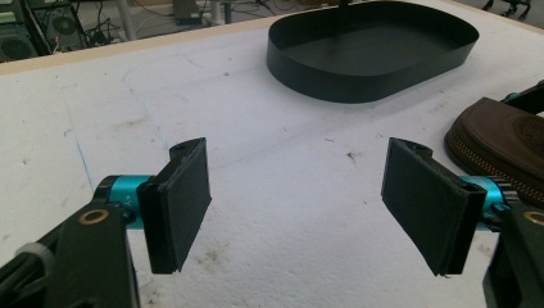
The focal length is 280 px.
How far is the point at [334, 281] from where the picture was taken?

Close to 14.8 cm.

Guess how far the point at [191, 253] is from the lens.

It's 15.3 cm away.

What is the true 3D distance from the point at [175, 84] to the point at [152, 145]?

Best guess: 8.8 cm.

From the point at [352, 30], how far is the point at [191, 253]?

About 37.5 cm, straight-line.

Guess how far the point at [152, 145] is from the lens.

Around 20.9 cm.

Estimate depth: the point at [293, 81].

It's roughly 27.1 cm from the lens.

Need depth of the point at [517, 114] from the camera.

Close to 22.9 cm.

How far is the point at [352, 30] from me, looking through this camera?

The point at [352, 30] sits about 39.9 cm away.

